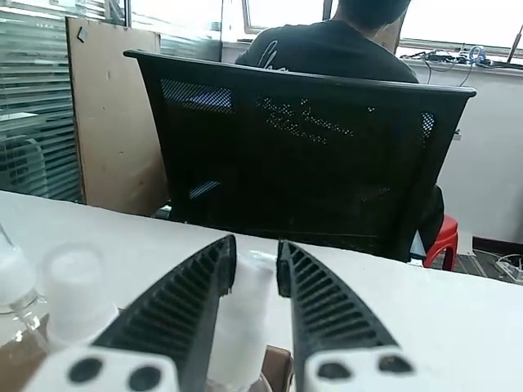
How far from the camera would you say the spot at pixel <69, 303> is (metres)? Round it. 0.11 m
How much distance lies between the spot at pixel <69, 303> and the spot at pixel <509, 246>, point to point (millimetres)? 2423 mm
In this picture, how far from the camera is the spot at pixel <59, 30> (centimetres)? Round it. 101 cm
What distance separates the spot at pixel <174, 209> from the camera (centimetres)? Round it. 72 cm
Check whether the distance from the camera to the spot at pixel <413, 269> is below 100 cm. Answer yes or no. yes
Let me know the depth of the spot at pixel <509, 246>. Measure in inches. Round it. 82 in
